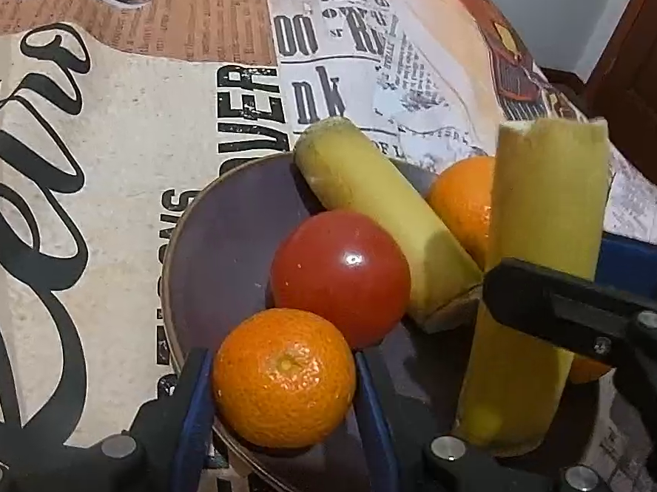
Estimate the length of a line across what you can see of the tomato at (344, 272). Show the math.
True size ≈ 4.7 cm
Endpoints: (285, 240), (406, 307)
Size in pixels = √((406 - 285)² + (307 - 240)²) = 138 px
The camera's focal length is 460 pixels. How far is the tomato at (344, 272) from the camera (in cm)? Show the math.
Depth = focal length · true size / size in pixels = 460 · 4.7 / 138 = 15.7 cm
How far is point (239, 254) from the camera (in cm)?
18.1
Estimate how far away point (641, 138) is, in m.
1.52
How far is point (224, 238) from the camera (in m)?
0.18
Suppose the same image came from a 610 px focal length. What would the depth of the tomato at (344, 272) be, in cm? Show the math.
Depth = focal length · true size / size in pixels = 610 · 4.7 / 138 = 20.8 cm
